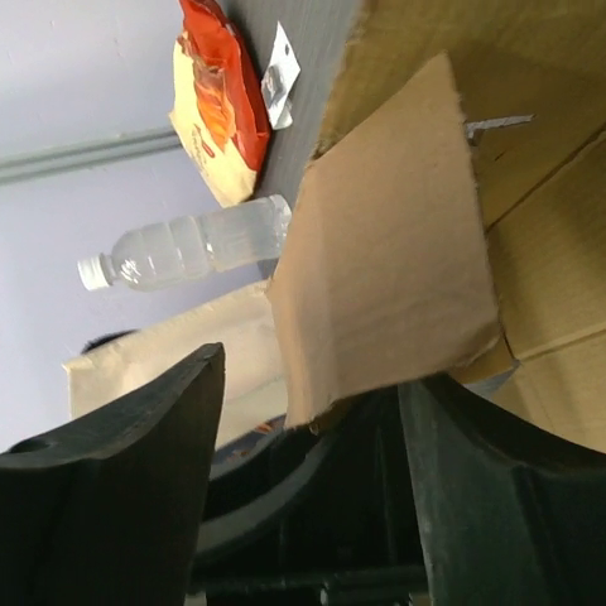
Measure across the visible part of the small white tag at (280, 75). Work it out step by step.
Physical size ≈ 7.3 cm
Edges: (272, 129), (286, 36)
Size in pixels = √((286 − 272)² + (129 − 36)²) = 94 px
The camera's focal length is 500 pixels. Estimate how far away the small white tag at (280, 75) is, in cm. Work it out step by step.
Depth = focal length × physical size / size in pixels = 500 × 7.3 / 94 = 38.8 cm
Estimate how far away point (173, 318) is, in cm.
51.8
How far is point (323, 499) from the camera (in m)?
0.17
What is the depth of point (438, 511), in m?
0.10
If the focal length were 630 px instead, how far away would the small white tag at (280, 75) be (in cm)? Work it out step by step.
Depth = focal length × physical size / size in pixels = 630 × 7.3 / 94 = 48.9 cm
